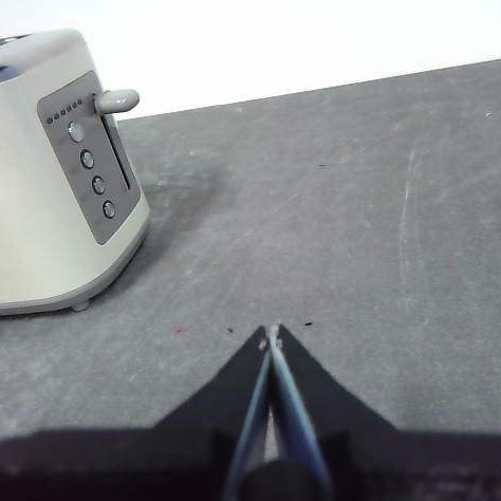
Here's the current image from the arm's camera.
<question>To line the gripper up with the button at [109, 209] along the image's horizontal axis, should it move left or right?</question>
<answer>Left.</answer>
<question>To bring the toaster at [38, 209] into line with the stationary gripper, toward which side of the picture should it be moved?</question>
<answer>Right.</answer>
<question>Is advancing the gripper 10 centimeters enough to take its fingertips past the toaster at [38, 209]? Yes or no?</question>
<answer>No.</answer>
